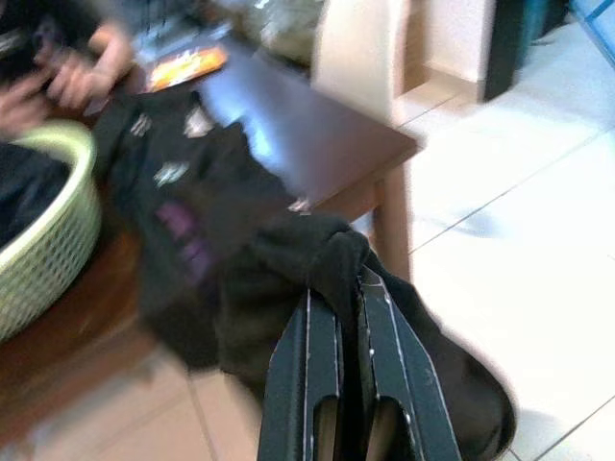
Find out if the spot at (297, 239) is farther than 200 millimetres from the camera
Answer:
No
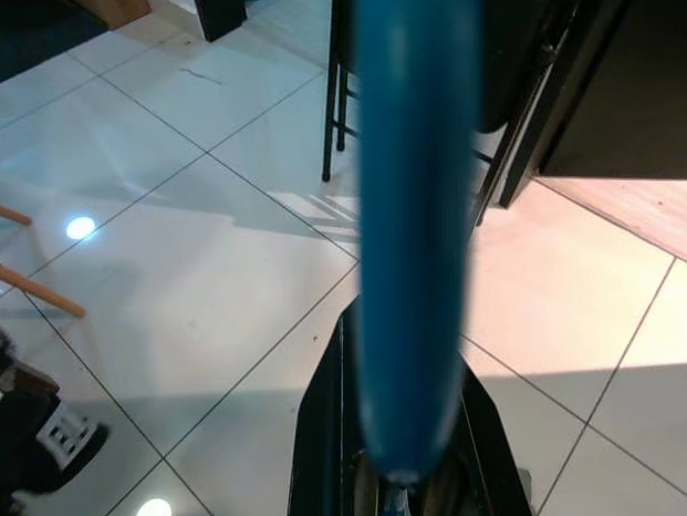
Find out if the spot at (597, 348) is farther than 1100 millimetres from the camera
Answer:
No
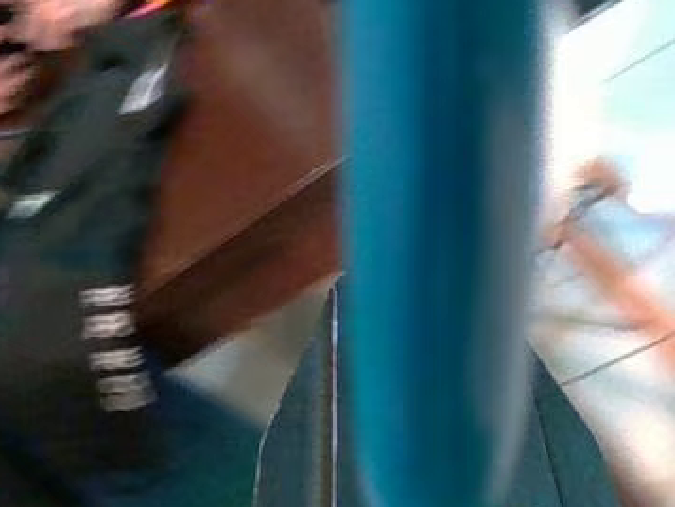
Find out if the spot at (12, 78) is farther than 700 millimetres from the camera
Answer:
Yes
